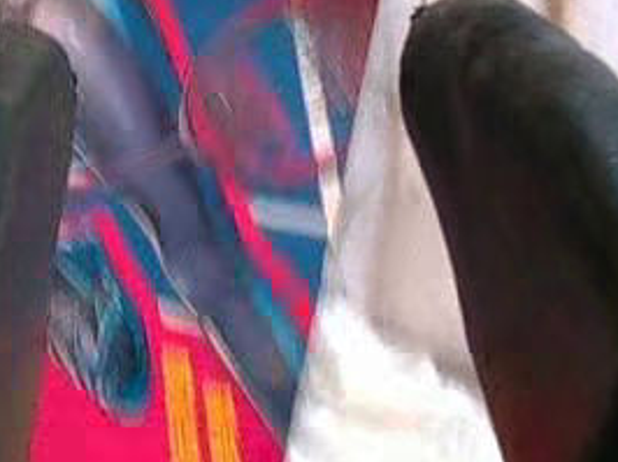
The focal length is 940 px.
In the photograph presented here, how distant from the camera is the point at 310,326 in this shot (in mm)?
193

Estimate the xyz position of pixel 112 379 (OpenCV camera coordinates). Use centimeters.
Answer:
(-4.0, 3.0, 18.6)

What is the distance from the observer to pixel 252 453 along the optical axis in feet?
0.61

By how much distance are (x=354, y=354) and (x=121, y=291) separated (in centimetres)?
4.9

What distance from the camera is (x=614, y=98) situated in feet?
0.24

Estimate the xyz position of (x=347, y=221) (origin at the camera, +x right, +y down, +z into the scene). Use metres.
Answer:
(0.008, -0.002, 0.201)

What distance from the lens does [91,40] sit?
0.20m

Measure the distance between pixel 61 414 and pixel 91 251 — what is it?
0.03m

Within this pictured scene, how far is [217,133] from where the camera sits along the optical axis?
20.1 cm

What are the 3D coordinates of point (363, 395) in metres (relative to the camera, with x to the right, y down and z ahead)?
(0.011, 0.033, 0.192)

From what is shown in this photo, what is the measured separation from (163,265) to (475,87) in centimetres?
12.0

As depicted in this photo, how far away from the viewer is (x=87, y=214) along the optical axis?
194 mm

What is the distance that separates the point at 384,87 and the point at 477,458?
0.08 meters

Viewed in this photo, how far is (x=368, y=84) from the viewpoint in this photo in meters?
0.21

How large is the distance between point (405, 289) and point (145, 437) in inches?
2.49

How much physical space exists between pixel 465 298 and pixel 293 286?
101mm

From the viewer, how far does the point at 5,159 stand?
6.7cm

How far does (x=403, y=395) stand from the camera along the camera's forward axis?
0.20 m
